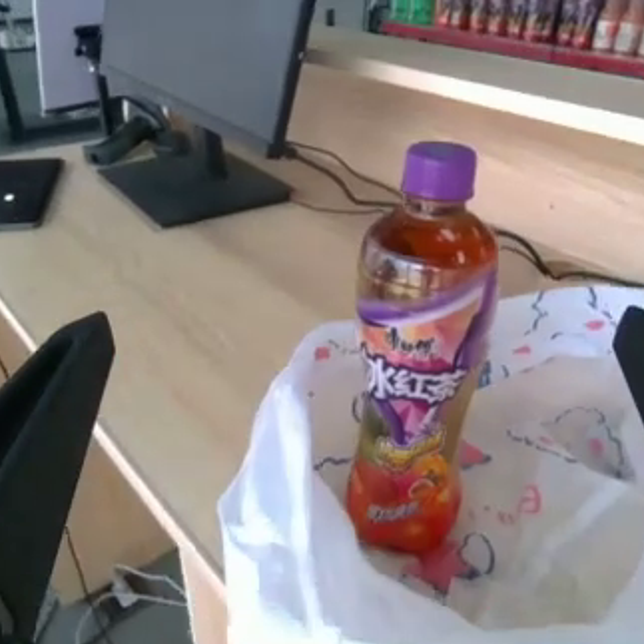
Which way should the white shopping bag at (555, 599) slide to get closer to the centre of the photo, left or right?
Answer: left
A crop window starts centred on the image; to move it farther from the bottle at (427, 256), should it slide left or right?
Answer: left
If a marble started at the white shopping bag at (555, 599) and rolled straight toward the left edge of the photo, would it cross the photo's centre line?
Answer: yes
